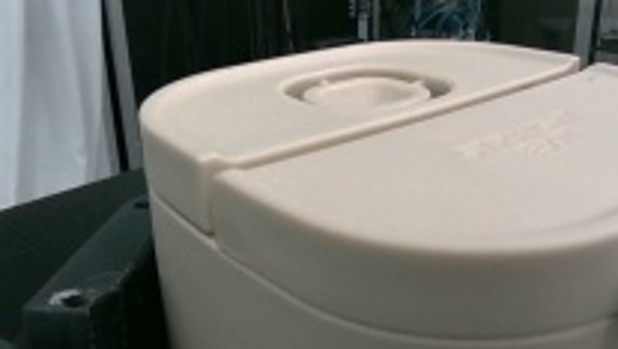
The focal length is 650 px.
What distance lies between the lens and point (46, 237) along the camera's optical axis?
12.93 inches

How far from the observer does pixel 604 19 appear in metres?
3.087

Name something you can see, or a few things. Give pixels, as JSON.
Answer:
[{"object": "container", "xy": [446, 219]}]

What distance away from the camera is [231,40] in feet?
6.955

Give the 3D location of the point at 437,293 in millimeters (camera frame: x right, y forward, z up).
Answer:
(8, 38, -7)

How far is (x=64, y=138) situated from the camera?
1.818m

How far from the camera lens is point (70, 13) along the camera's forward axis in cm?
175.1

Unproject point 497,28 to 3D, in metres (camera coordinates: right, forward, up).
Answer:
(0.688, 2.322, 0.532)

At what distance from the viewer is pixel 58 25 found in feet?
5.691

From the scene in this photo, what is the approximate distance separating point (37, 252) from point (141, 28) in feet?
5.649

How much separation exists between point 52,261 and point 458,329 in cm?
29.9

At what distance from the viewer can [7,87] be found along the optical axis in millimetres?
1685

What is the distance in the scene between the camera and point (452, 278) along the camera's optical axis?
37 mm
